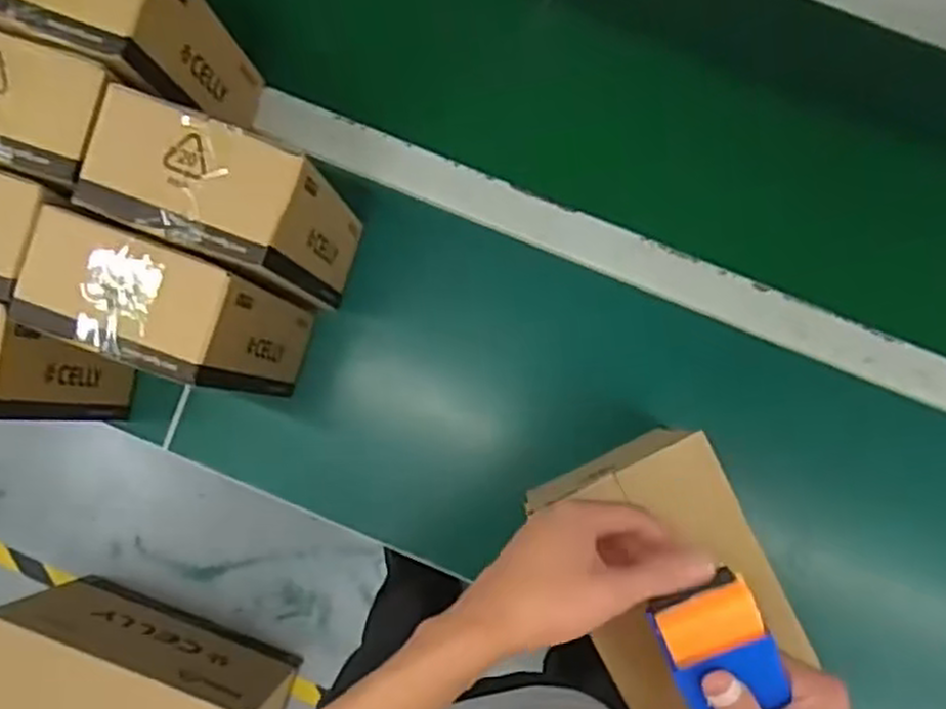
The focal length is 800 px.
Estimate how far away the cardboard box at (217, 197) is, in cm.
61.2
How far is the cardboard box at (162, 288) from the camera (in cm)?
61.0
